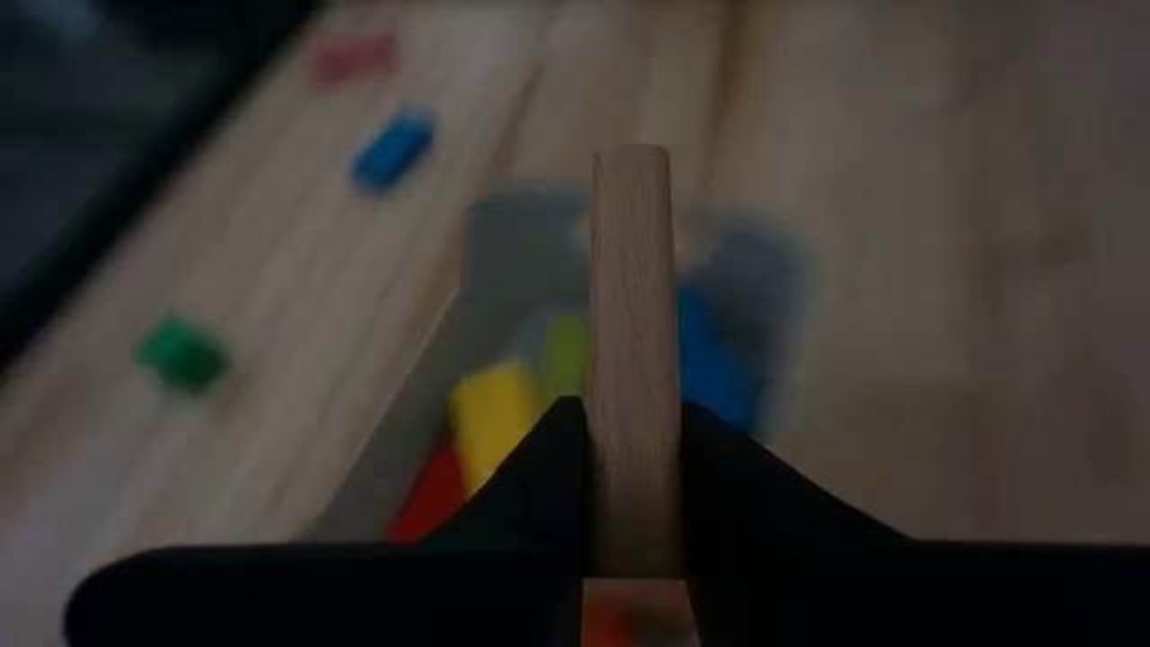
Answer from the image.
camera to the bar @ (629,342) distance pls 9.5 cm
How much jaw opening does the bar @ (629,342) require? 1.4 cm
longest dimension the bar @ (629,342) 7.3 cm
